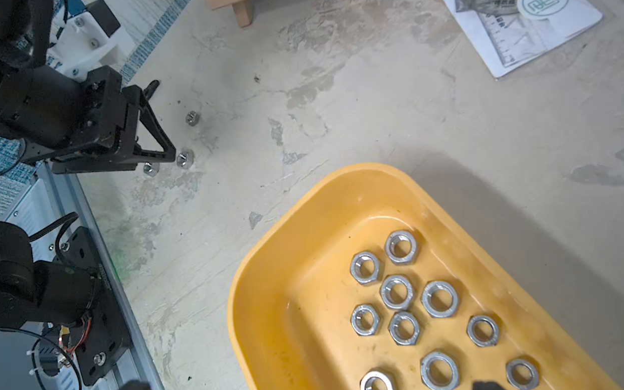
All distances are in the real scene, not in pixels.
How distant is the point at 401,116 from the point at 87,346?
41.9 centimetres

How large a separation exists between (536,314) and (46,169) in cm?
72.6

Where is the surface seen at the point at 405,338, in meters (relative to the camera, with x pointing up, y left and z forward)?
(-0.098, -0.068, 0.244)

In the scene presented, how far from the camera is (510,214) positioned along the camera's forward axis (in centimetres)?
24.5

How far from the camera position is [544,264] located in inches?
8.87

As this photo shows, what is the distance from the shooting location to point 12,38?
0.677ft

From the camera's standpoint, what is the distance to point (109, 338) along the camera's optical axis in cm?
37.4

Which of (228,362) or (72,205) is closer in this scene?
(228,362)

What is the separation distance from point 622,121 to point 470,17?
0.145m

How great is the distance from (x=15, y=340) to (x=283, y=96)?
49.1 centimetres

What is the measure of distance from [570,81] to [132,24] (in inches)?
24.51

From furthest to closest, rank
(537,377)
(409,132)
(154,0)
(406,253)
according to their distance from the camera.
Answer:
(154,0) → (409,132) → (406,253) → (537,377)

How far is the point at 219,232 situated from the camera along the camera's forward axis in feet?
1.204

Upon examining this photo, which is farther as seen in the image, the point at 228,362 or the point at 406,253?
the point at 228,362

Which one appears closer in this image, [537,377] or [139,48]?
[537,377]

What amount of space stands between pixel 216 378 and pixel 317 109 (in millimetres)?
267

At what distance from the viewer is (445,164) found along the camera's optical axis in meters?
0.280

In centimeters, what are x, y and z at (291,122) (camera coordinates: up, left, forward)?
(7.3, 2.2, 37.2)

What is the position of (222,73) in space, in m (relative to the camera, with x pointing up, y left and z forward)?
(0.149, 0.119, 0.456)

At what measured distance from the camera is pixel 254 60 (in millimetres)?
435

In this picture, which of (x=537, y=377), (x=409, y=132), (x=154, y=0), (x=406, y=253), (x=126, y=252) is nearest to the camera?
(x=537, y=377)

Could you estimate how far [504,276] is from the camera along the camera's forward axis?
0.578 feet

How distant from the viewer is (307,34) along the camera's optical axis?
406 millimetres
